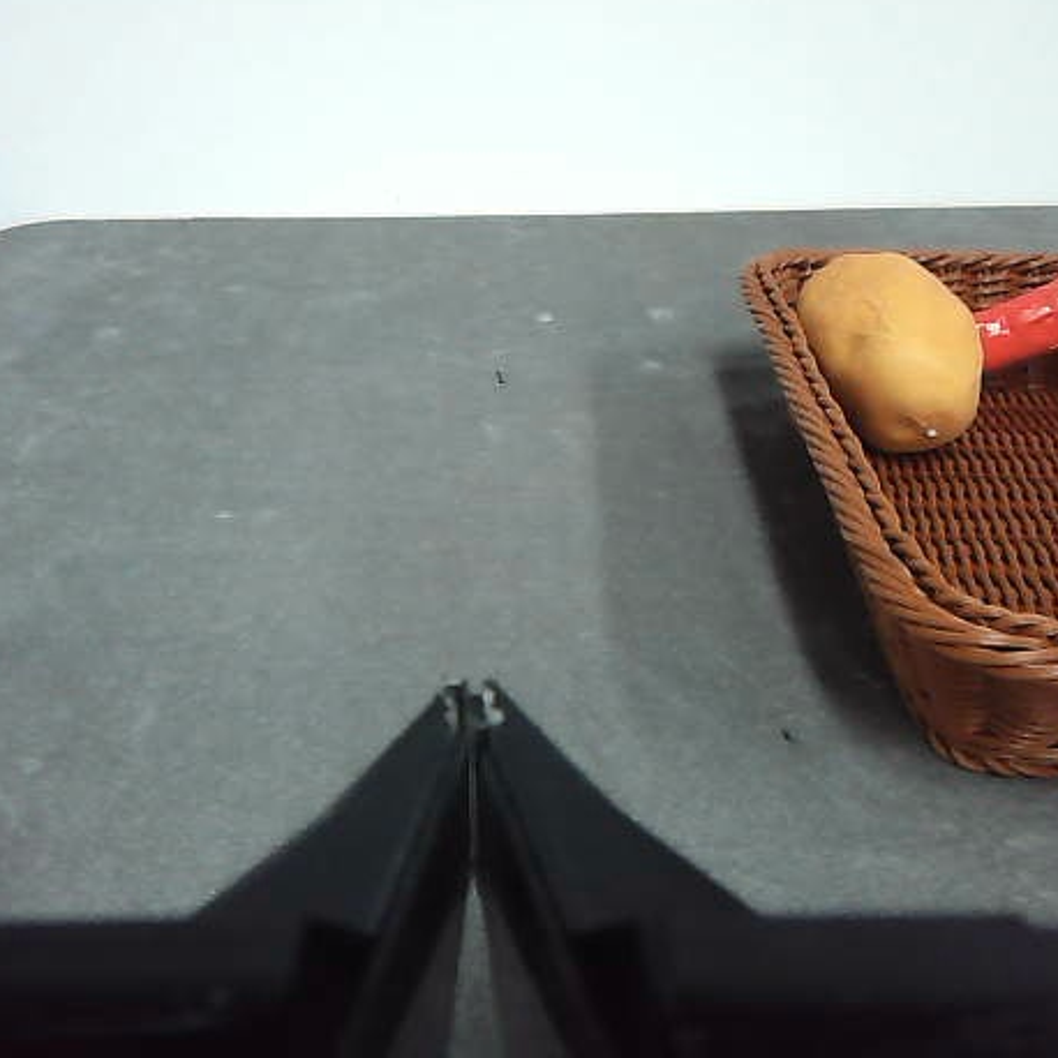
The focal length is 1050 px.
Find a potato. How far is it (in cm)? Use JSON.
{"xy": [895, 340], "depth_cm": 38.4}
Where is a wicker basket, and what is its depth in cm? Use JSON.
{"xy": [1022, 555], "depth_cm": 35.6}
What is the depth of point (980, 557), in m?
0.354
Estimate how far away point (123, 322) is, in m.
0.566
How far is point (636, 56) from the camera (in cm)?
68.0
